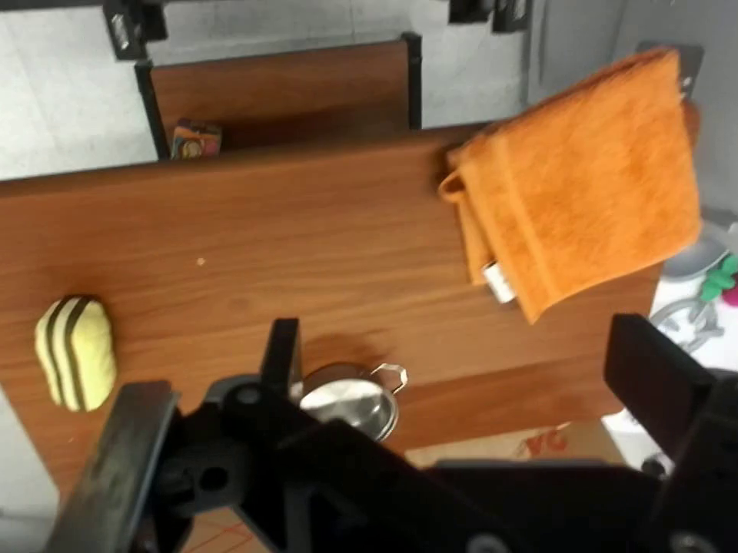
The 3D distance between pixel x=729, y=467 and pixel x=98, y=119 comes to 118.3 centimeters.
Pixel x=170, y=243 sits 42.5 centimeters from the camera.
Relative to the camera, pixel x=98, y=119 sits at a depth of 106.9 centimeters.
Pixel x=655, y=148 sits 41.5 centimeters from the camera.
